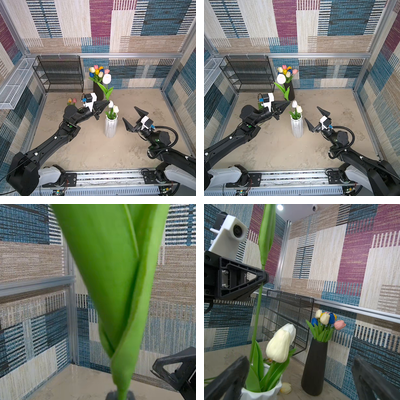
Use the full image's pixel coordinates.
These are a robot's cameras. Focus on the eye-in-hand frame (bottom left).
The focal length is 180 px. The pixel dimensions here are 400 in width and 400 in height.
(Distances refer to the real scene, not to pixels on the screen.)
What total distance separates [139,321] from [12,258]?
62.7 cm

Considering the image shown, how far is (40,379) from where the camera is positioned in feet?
2.53

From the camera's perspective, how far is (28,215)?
2.106 ft

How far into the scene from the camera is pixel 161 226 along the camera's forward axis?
67 millimetres

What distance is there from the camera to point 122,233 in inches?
2.50

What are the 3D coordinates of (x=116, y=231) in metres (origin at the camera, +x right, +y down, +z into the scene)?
(0.007, -0.023, 0.063)

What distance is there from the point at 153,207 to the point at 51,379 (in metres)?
0.83

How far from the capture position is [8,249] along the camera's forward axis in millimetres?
594

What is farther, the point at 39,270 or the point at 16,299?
the point at 39,270

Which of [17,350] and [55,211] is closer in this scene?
[55,211]

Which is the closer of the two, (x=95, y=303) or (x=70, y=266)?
(x=95, y=303)

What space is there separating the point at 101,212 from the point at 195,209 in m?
0.64

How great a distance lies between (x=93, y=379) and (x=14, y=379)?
28.3 cm

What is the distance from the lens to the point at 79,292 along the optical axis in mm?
851

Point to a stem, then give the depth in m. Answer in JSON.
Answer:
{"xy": [124, 382], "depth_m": 0.080}

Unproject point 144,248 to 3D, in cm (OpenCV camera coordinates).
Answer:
(1.8, -1.9, 6.7)

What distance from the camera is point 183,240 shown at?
58.9cm

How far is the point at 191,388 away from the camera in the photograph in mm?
257
